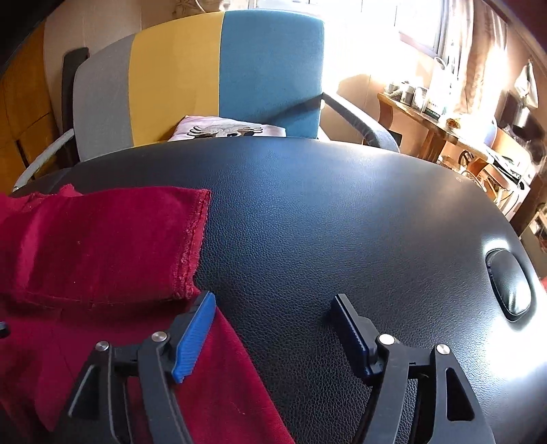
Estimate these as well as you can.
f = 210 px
Prompt: Of pixel (156, 126) and the black padded table at (342, 212), is the latter farther from the camera?
Response: No.

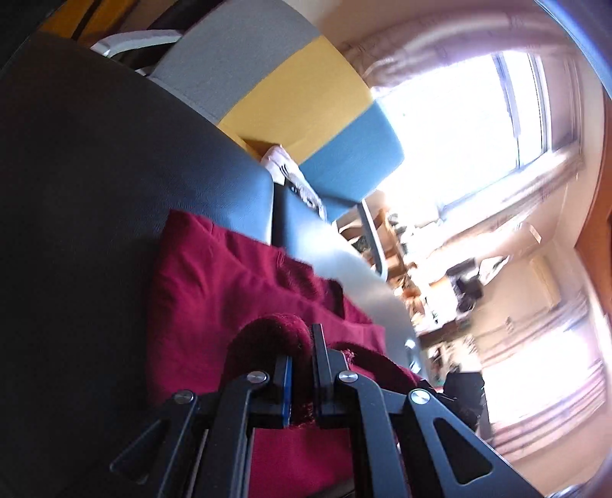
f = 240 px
Prompt: Of the red garment at (229, 283) and pixel (450, 247), is the latter farther from the camera?
Response: Yes.

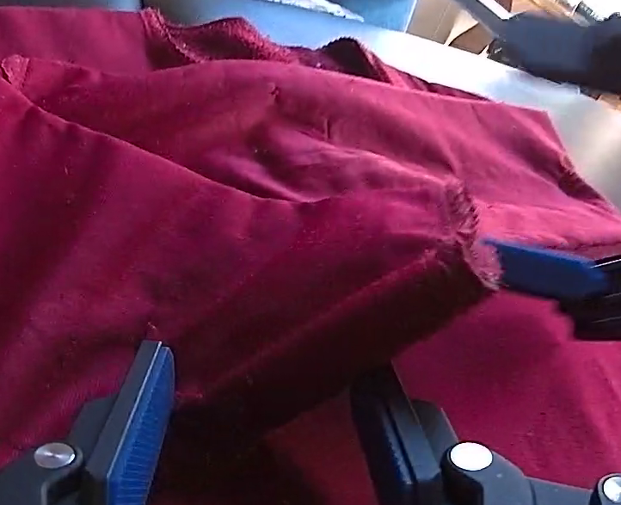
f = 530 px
Prompt: Of pixel (175, 52) and the black tabletop at (608, 130), is the latter farther from the camera?
Response: Yes.

